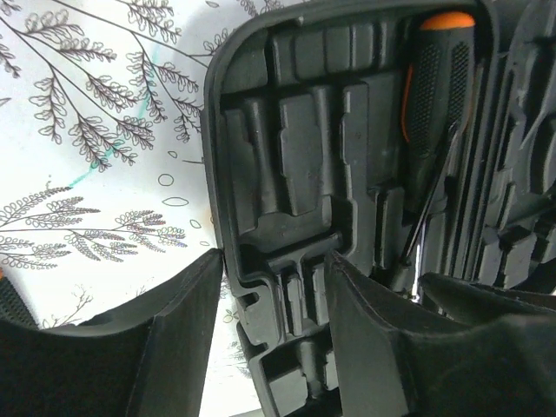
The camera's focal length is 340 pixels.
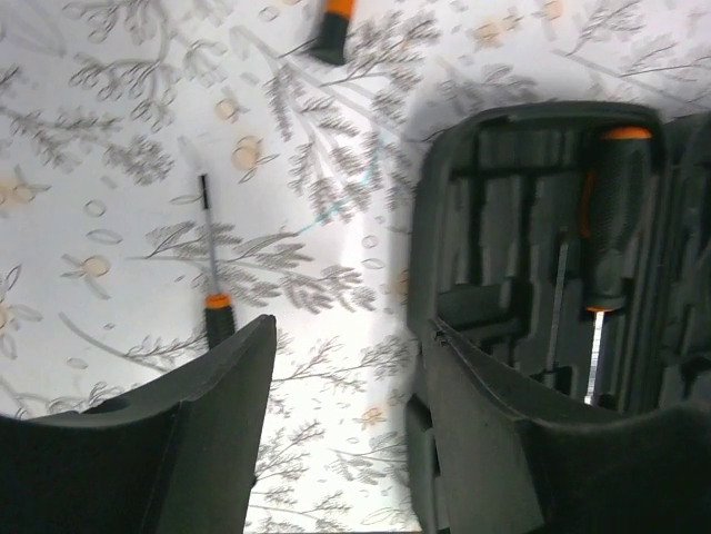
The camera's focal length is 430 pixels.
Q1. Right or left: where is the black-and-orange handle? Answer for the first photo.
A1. Right

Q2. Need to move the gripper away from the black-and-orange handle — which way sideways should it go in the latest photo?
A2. Right

